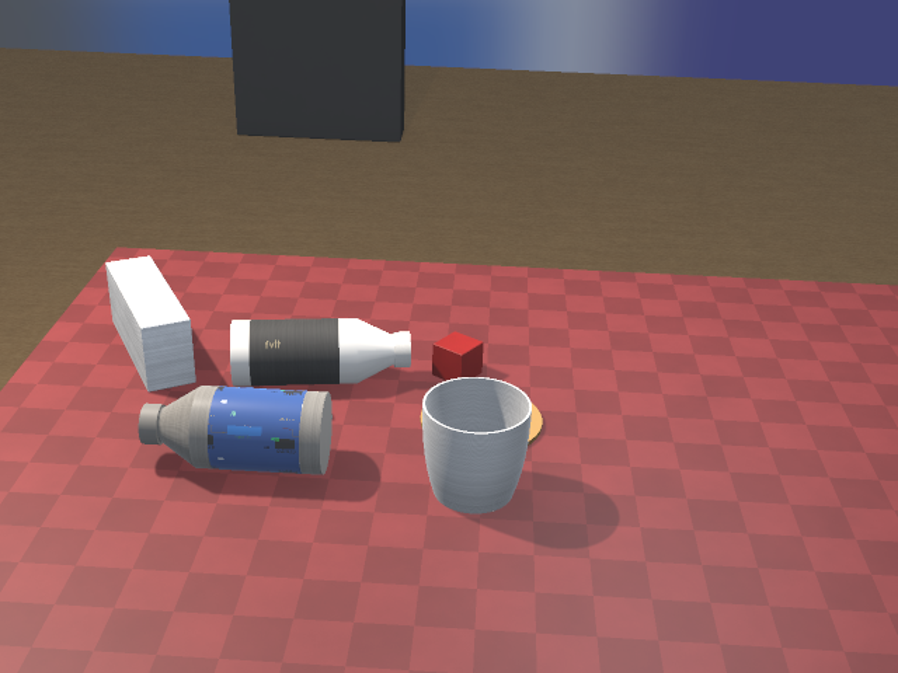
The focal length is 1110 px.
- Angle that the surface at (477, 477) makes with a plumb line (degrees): 6°
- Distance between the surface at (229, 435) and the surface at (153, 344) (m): 0.155 m
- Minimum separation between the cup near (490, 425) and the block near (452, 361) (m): 0.111 m
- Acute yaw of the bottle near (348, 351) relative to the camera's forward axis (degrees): 83°
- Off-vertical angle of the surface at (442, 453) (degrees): 3°
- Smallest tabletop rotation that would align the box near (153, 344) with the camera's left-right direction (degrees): 63°
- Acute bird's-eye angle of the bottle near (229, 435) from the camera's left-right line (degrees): 3°
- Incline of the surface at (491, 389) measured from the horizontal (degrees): 89°
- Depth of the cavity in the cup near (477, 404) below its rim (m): 0.069 m
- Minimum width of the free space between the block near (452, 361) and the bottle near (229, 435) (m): 0.135 m
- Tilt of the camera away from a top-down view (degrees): 62°
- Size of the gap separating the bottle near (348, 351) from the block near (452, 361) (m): 0.020 m
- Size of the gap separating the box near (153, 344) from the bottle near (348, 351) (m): 0.032 m
